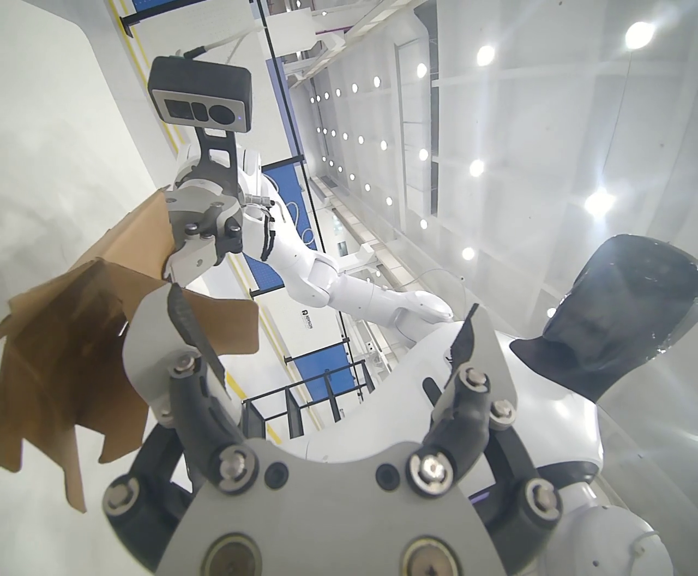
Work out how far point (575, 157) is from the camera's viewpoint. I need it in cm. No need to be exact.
258 cm

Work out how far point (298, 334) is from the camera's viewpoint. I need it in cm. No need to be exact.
394 cm

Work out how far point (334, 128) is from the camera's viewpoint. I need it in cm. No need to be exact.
616 cm

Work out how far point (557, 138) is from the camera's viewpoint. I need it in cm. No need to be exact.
265 cm

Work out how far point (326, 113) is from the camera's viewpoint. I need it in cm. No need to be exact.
600 cm

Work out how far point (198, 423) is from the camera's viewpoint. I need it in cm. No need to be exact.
6 cm

